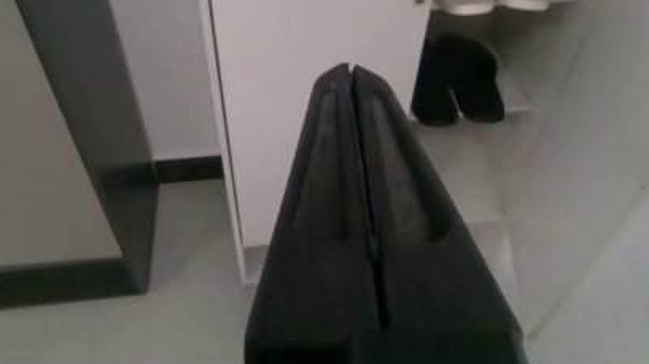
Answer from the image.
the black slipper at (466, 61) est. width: 9.0 cm
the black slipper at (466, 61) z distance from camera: 90.0 cm
